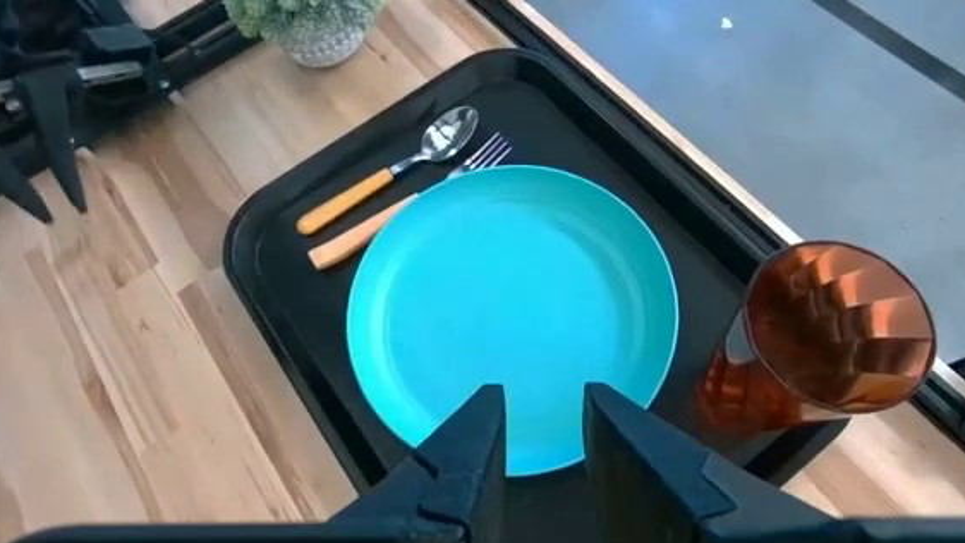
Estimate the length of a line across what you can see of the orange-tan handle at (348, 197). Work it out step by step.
Real size ≈ 9.9 cm
Endpoints: (297, 231), (388, 172)
Size in the image = √((388 − 297)² + (231 − 172)²) = 108 px
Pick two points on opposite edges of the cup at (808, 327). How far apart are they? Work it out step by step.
Real size ≈ 9.0 cm
Endpoints: (794, 246), (825, 419)
Size in the image = √((825 − 794)² + (419 − 246)²) = 176 px
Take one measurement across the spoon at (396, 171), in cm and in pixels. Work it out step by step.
Real size ≈ 19.0 cm
Endpoints: (312, 233), (476, 114)
Size in the image = √((476 − 312)² + (233 − 114)²) = 203 px
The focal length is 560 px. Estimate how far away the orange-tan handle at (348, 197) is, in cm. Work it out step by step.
Distance = focal length × real size / size in the image = 560 × 9.9 / 108 = 51.3 cm
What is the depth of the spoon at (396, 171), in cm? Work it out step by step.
Distance = focal length × real size / size in the image = 560 × 19.0 / 203 = 52.4 cm
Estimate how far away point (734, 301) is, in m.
0.454
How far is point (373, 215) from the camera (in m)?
0.513
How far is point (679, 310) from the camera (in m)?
0.455
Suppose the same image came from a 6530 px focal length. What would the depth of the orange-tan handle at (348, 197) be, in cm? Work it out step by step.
Distance = focal length × real size / size in the image = 6530 × 9.9 / 108 = 598.6 cm
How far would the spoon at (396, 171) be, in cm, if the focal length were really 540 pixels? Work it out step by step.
Distance = focal length × real size / size in the image = 540 × 19.0 / 203 = 50.5 cm
